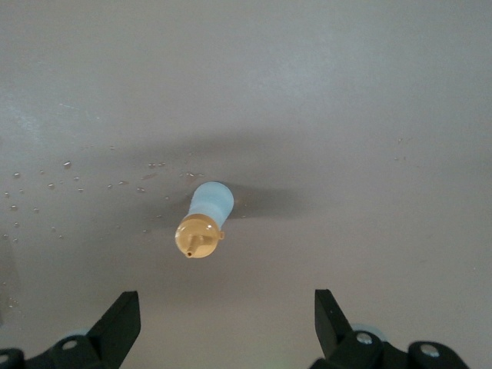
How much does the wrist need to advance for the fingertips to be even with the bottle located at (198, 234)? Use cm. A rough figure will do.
20 cm

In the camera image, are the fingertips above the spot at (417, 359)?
yes

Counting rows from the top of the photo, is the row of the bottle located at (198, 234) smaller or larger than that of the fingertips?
smaller

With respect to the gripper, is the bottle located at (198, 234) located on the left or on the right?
left

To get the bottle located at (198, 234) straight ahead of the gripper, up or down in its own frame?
down

